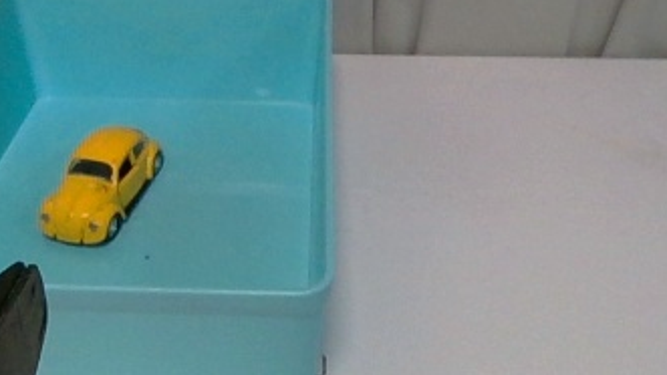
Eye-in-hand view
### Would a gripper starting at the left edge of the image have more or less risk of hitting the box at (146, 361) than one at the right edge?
more

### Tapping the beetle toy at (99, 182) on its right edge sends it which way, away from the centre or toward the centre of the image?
away from the centre

